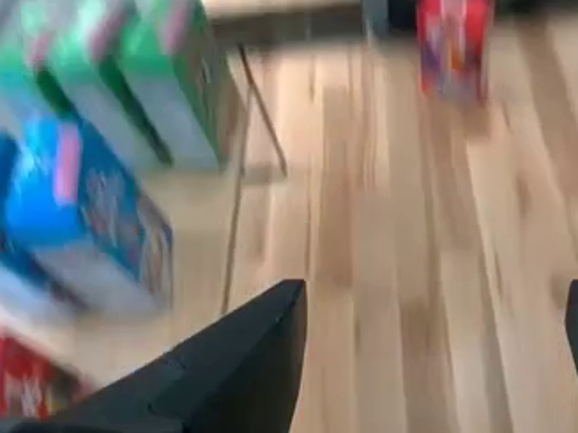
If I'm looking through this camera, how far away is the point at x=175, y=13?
~41.9 cm.

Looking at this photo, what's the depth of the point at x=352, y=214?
~61.6 cm.

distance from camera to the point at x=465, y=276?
~54.1 cm.

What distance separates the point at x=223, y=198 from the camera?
~47.5 cm.

